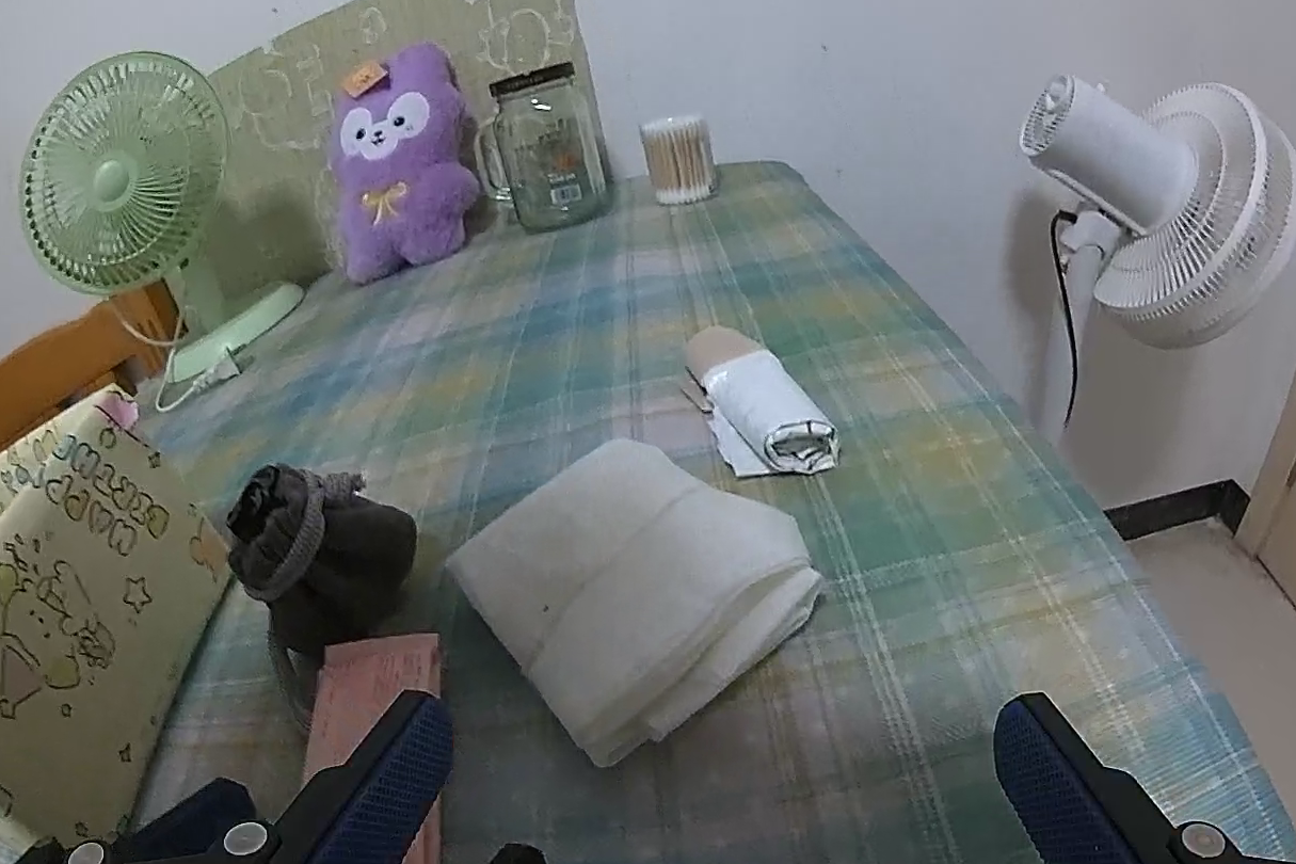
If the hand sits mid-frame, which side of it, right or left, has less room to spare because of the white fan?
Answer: Right.
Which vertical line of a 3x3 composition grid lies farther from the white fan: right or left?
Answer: Left.
